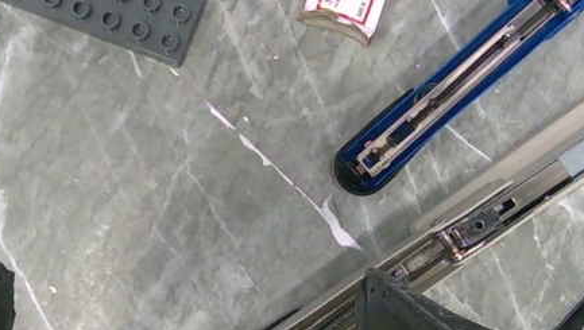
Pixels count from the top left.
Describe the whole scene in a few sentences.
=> Several objects lie on a grey marble-patterned surface with white veins. A blue stapler and a long beige-grey stapler-like tool with exposed metal parts are on the right, while a dark grey studded building-brick plate and a small red and white packet or box are at the top. Dark parts, likely the gripper's, show along the lower edges.
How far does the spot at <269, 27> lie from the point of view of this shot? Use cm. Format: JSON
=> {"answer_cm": 31.5}
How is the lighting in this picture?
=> Fairly even, with soft shadows
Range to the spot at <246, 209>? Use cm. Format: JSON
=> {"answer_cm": 30.2}
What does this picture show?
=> It shows a close view from above of a blue stapler, a beige-grey stapler-like tool, a grey studded plate and a small red and white item on a grey marbled surface.
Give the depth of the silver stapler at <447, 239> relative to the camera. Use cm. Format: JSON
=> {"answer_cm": 29.0}
